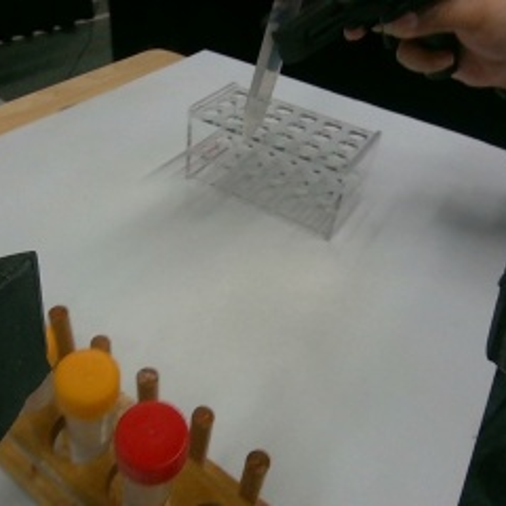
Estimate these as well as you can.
How wide should I open the fingers to get around the orange-capped tube at (85, 374) in millimeters? No need to be exact.
roughly 18 millimetres
What distance separates the orange-capped tube at (85, 374) from the camera in millimeters? No need to be exact.
roughly 146 millimetres
